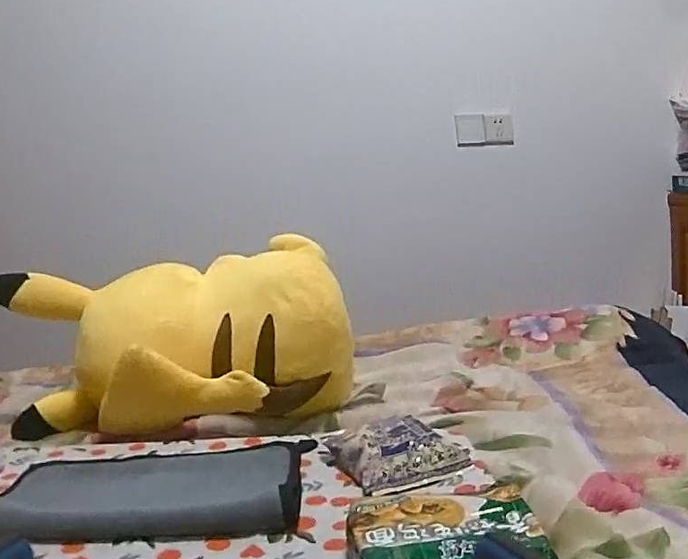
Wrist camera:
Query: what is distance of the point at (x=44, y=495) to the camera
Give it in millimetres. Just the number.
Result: 585
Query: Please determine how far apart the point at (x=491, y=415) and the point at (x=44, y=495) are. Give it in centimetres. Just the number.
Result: 54
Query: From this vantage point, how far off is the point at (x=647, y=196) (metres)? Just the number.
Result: 1.96
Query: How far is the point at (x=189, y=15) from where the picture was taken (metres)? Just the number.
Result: 1.89
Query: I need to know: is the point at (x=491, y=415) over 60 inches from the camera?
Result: No.
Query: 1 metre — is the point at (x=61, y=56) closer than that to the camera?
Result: No.
